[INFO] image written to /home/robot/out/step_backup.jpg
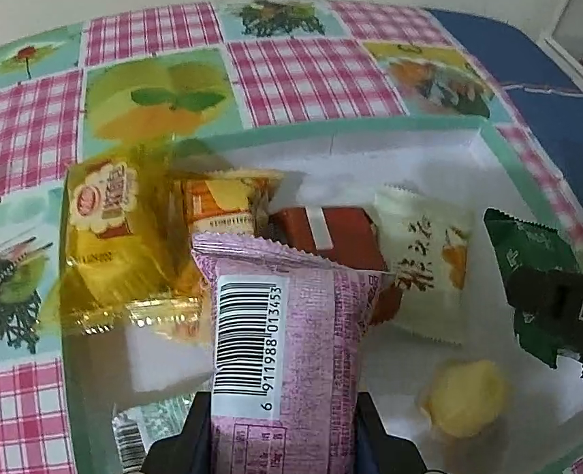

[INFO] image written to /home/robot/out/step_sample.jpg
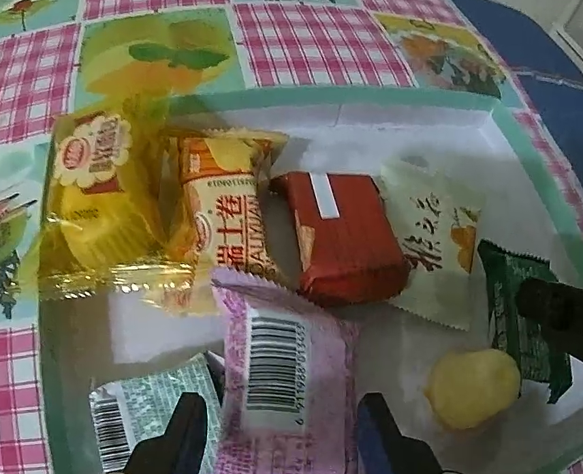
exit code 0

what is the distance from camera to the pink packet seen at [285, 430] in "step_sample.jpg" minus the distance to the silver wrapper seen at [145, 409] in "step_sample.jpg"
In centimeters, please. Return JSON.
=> {"result_cm": -2}
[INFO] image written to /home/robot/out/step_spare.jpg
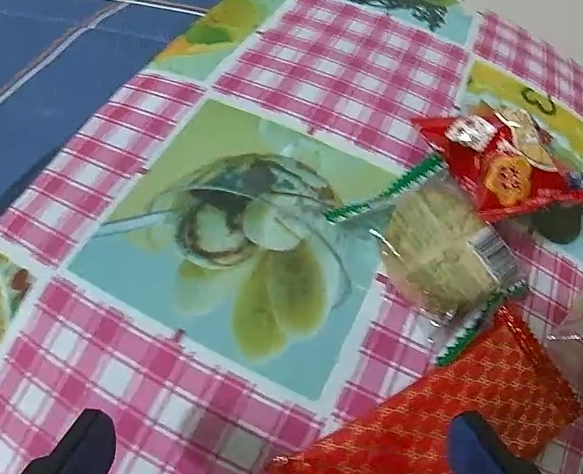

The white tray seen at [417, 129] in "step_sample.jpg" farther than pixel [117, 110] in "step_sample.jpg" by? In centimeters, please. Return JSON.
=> {"result_cm": 11}
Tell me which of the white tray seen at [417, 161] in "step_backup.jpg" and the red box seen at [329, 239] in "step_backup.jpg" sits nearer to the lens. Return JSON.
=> {"result": "red box"}
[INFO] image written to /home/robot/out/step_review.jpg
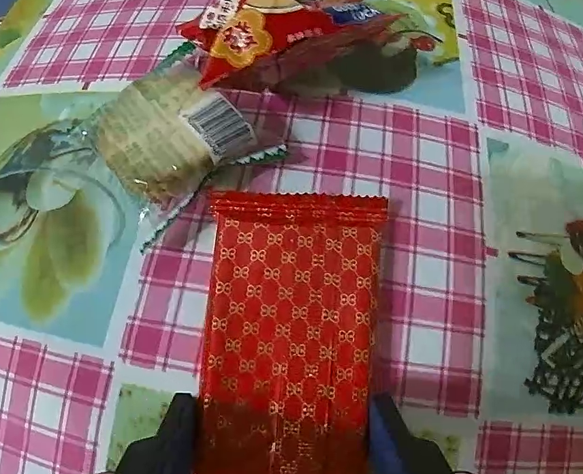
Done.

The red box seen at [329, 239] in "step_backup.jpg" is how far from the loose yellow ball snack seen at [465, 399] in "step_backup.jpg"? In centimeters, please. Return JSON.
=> {"result_cm": 10}
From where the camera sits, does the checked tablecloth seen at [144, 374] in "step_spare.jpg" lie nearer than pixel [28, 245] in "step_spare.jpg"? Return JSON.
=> {"result": true}
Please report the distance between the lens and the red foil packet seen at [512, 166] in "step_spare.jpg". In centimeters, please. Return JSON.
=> {"result_cm": 15}
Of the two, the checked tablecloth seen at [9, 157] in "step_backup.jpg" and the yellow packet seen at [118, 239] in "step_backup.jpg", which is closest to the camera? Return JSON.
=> {"result": "yellow packet"}
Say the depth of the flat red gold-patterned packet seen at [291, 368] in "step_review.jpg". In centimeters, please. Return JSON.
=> {"result_cm": 11}
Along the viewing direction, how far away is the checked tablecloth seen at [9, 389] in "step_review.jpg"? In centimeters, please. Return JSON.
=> {"result_cm": 12}
